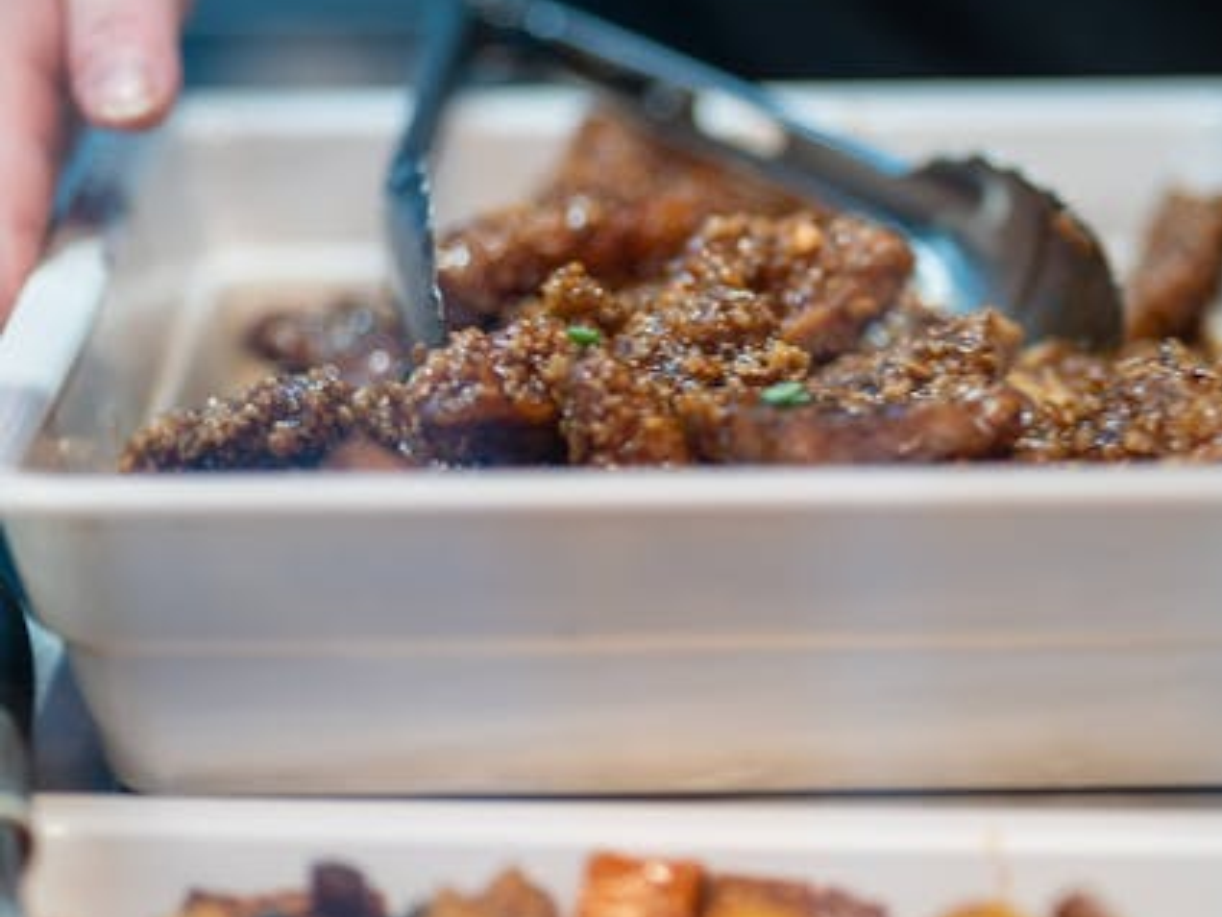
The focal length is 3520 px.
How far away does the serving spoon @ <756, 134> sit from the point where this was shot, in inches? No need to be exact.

30

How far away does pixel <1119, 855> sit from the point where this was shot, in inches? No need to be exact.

23

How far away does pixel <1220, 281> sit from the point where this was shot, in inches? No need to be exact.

28

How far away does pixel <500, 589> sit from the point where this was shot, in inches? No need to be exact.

24

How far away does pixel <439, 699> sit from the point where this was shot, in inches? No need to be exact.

24

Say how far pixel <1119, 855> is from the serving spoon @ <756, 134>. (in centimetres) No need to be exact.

24

